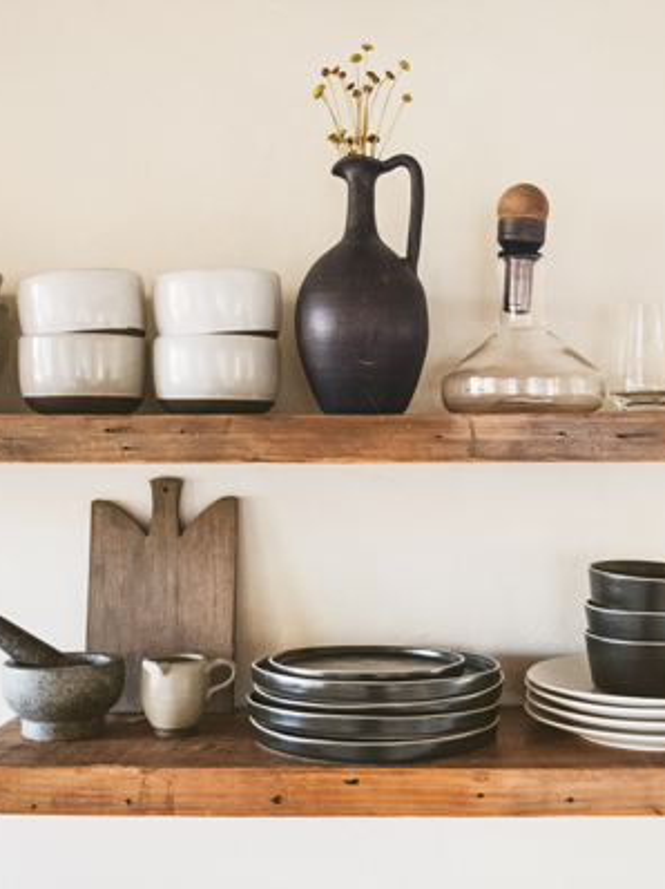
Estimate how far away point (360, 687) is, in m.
0.921
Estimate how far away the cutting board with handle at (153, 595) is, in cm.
111.4
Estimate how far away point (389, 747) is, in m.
0.908
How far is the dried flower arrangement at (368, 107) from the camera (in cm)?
114.0
